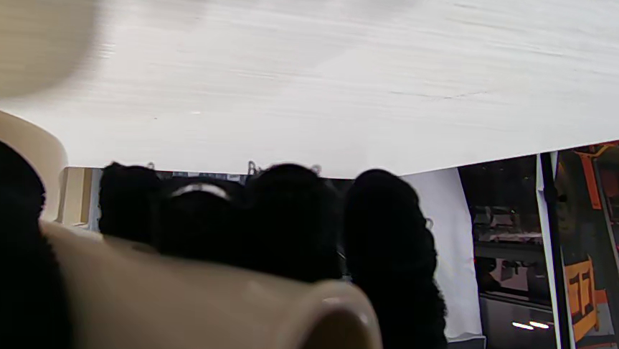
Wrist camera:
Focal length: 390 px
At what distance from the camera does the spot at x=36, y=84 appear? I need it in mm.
209 millimetres
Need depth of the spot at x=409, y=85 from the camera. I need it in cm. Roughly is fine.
24 centimetres
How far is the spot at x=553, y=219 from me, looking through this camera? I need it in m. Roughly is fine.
1.10 metres
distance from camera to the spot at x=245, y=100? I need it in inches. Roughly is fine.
10 inches
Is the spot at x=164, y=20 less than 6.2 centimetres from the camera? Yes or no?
No
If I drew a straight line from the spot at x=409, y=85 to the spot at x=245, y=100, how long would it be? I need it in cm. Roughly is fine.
10 centimetres
